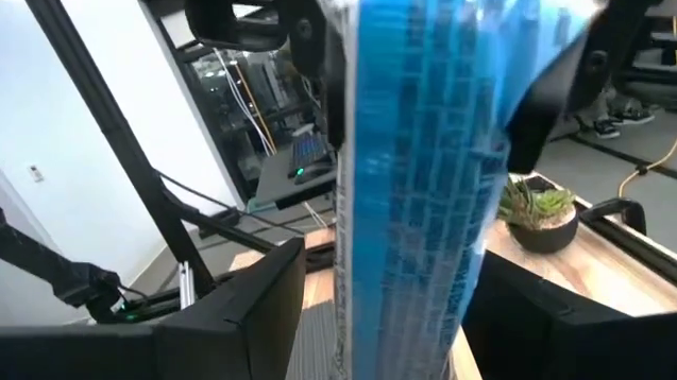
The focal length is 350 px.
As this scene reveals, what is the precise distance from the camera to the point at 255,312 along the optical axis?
0.062 metres

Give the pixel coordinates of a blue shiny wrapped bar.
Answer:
(424, 158)

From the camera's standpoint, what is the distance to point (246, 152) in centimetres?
394.8

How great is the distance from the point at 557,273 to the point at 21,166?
11.297ft

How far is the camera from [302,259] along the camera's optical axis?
0.315 ft

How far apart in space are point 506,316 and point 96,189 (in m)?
3.689

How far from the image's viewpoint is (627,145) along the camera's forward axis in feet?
8.458

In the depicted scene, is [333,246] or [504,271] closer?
[504,271]

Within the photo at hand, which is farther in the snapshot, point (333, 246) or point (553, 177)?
point (553, 177)

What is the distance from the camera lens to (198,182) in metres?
3.811

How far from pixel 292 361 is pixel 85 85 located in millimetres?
575

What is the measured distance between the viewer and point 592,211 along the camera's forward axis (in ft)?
1.821

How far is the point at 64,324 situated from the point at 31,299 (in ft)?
1.120

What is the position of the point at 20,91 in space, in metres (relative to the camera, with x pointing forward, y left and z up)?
(2.668, 2.480, 0.767)

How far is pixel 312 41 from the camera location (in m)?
0.114

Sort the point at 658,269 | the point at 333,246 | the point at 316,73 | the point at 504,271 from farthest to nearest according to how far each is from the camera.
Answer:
the point at 333,246 → the point at 658,269 → the point at 316,73 → the point at 504,271

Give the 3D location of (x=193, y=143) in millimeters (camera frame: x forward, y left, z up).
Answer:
(3748, 1587, 508)

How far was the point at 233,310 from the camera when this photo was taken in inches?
2.38
